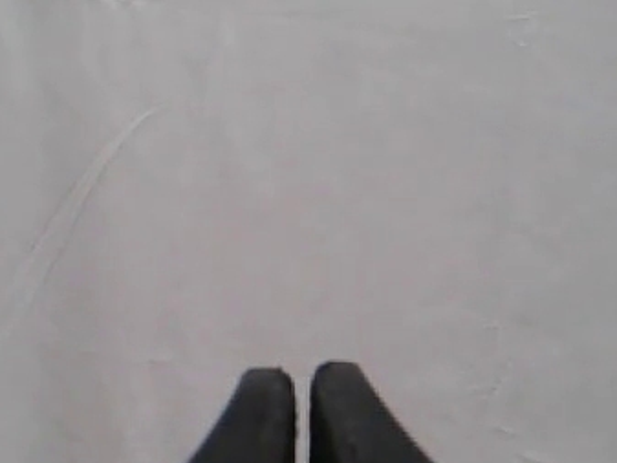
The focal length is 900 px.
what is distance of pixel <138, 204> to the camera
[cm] 81.7 cm.
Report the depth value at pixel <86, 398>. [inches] 31.2 in.
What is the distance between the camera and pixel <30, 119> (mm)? 826 mm.
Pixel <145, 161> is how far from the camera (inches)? 32.4 in.
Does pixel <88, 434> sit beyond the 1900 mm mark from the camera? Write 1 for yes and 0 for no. 0
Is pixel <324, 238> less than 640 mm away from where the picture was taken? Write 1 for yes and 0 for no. 0
